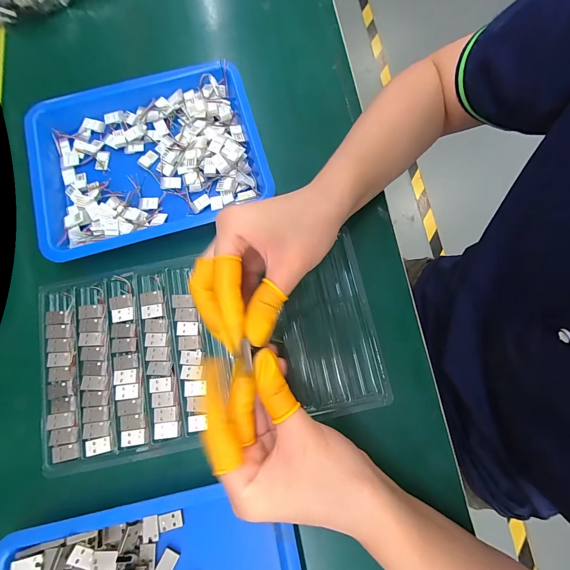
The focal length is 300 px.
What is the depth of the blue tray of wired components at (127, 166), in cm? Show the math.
Edge pixels: (31, 191), (258, 130)
Actual size ≈ 23.1 cm
Size in the image = √((258 − 31)² + (191 − 130)²) = 235 px
Distance from the camera = focal length × actual size / size in the image = 300 × 23.1 / 235 = 29.5 cm
